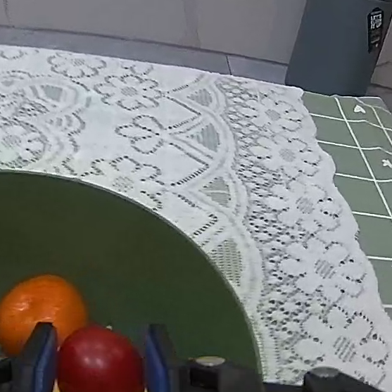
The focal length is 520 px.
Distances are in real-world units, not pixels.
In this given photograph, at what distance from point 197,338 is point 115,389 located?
0.289ft

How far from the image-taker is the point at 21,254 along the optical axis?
254 millimetres

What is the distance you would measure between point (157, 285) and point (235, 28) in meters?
1.45

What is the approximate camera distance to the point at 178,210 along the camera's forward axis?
372 mm

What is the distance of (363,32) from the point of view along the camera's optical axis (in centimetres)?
132.5

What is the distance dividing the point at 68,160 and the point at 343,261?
21.6 centimetres

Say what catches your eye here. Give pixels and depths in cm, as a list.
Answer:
- small red fruit (101, 373): 13.6 cm

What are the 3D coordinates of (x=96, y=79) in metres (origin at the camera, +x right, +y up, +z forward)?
(-0.094, 0.113, 0.497)

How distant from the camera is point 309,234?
0.38 metres

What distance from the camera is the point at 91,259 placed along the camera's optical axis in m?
0.25

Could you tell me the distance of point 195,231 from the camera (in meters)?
0.36

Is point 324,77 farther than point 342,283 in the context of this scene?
Yes

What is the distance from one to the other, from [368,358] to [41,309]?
19.8 centimetres

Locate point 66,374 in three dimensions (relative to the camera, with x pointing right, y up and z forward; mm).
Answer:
(-35, -49, 137)

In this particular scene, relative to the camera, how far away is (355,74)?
1.42 metres

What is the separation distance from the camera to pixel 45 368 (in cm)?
10.8

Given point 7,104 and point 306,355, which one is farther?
point 7,104

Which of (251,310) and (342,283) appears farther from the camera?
(342,283)
